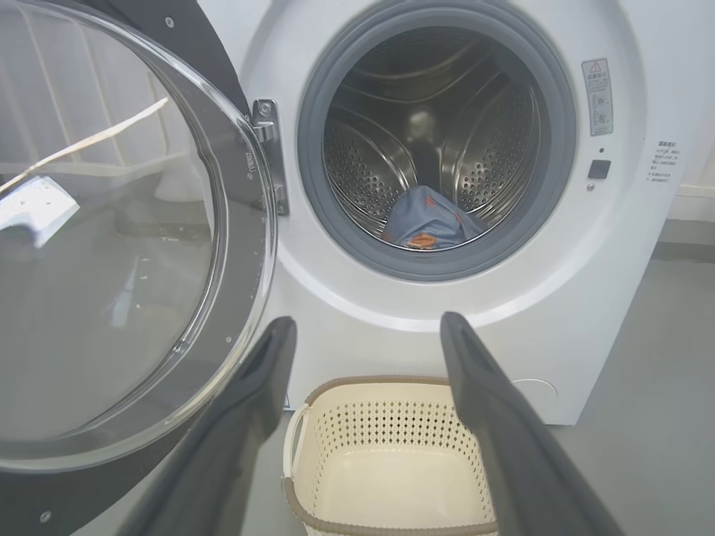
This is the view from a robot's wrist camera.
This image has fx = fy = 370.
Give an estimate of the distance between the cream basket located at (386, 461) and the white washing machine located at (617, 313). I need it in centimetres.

Approx. 42.1 centimetres

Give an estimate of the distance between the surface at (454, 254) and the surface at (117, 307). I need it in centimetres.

Approx. 40.4 centimetres

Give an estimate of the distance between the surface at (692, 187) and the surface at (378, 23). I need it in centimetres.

Approx. 139.9 centimetres

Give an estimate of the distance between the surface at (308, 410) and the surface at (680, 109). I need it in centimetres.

Approx. 58.7 centimetres

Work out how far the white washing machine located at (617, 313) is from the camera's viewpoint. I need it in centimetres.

Approx. 49.4 centimetres

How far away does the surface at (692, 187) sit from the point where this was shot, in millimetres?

Approx. 1171 millimetres

